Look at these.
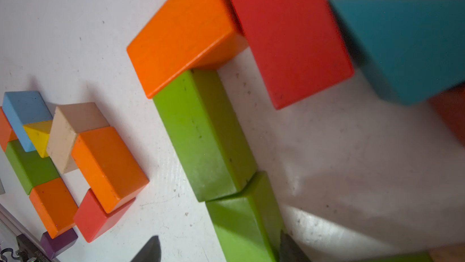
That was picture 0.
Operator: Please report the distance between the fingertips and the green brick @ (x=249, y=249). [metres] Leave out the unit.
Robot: 0.017
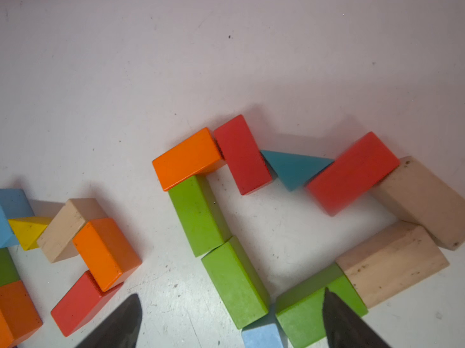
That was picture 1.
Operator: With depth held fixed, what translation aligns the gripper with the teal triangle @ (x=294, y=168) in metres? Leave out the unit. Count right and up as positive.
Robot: (0.047, 0.021)
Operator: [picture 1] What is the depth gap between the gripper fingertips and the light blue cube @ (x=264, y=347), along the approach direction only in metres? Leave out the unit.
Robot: 0.037
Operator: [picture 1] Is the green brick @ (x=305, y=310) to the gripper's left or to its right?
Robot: right
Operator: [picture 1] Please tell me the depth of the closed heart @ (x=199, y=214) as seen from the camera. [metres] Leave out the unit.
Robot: 0.187
